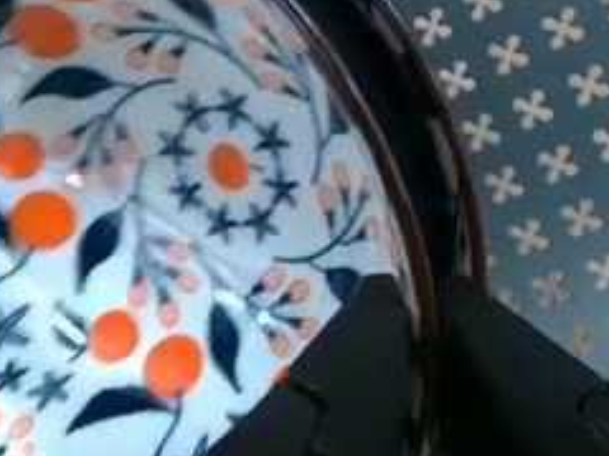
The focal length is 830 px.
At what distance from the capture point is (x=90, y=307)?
16.2 cm

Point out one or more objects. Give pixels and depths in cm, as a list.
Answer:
- patterned bowl [67, 226]: 16.2 cm

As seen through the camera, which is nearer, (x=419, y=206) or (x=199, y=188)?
(x=419, y=206)

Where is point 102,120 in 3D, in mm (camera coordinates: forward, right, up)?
(153, -37, 20)

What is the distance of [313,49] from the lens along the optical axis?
0.308ft

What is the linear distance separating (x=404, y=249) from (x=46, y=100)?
0.087 metres

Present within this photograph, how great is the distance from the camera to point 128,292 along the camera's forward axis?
161 mm

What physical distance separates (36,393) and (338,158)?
3.01 inches

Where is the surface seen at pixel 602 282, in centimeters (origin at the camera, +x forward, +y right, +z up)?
(15.5, 5.7, -1.0)

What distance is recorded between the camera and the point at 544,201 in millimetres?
156

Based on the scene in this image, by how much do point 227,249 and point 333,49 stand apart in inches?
2.51

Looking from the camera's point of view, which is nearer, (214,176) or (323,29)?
(323,29)

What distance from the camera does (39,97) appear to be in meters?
0.154

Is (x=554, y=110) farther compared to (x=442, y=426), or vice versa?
(x=554, y=110)

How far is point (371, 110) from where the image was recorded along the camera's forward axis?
9.5 centimetres

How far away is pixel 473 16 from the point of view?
151 mm

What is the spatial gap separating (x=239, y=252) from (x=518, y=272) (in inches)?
2.19

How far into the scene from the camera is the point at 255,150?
0.141 metres
